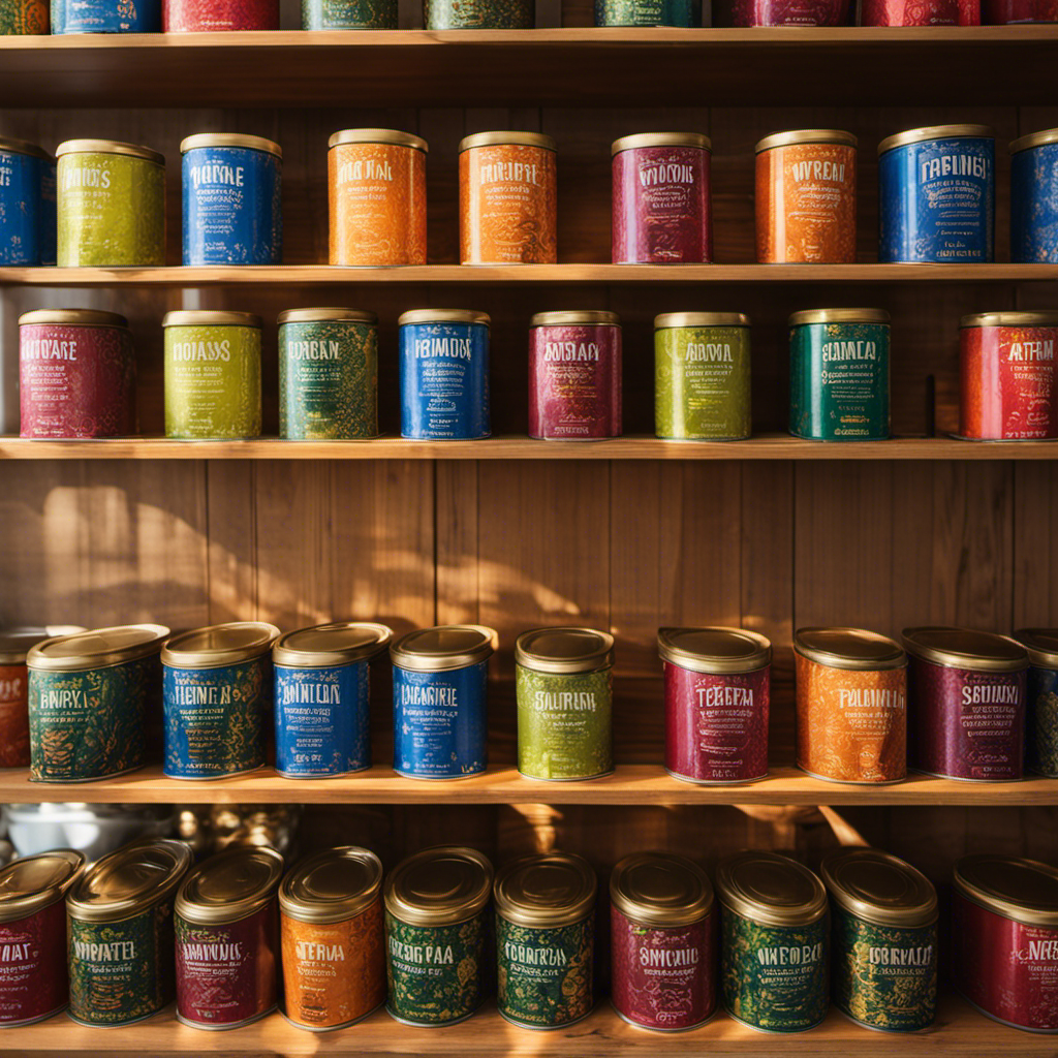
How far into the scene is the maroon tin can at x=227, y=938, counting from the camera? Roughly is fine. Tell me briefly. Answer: The maroon tin can at x=227, y=938 sits about 88 centimeters away.
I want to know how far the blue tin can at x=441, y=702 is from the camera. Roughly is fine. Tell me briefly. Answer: 89 centimeters.
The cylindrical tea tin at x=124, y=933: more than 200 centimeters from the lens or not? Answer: nope
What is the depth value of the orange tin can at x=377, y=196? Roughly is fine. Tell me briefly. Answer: Maybe 89 centimeters.
